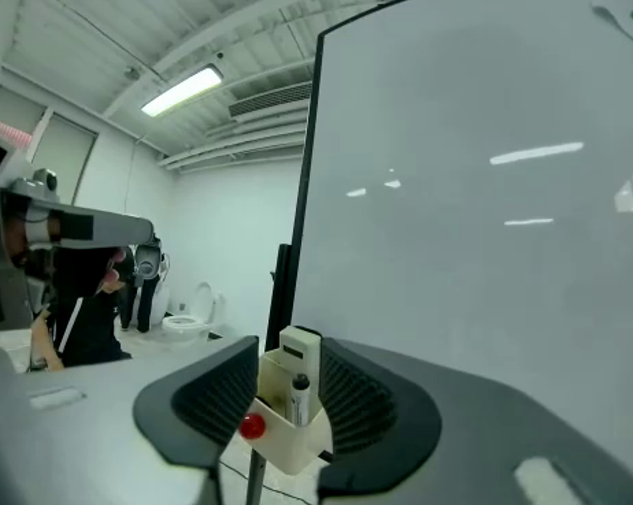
From where the picture was taken, the dark-capped marker seen at (299, 390) is about 0.19 m away.
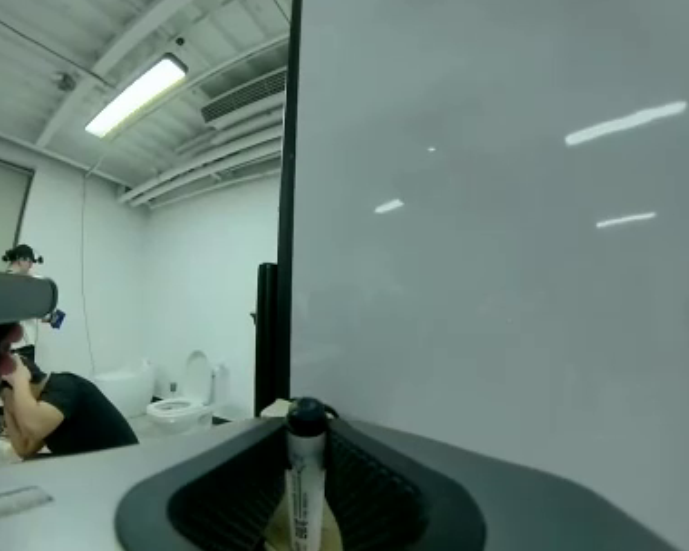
From where the picture was taken, pixel (419, 390) is about 0.19 m away.
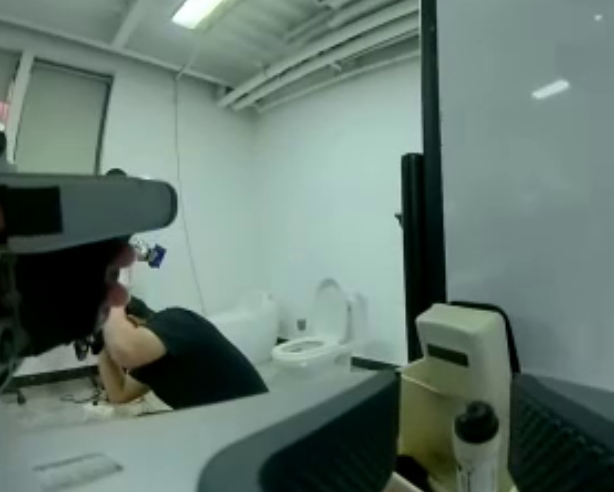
From where the picture was taken, pixel (278, 202) is about 4.05 m away.
